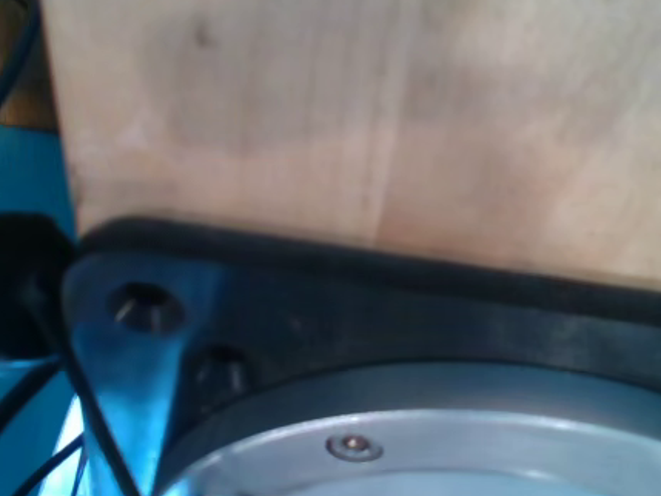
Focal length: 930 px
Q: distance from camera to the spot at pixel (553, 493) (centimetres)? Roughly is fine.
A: 14 centimetres.
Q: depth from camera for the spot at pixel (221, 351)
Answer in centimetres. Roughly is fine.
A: 15 centimetres.
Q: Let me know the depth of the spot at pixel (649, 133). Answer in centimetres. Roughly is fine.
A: 11 centimetres.
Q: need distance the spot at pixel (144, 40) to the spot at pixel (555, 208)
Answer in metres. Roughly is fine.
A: 0.06 metres.
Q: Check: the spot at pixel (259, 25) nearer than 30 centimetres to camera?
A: Yep.
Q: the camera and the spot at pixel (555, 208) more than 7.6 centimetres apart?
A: Yep.
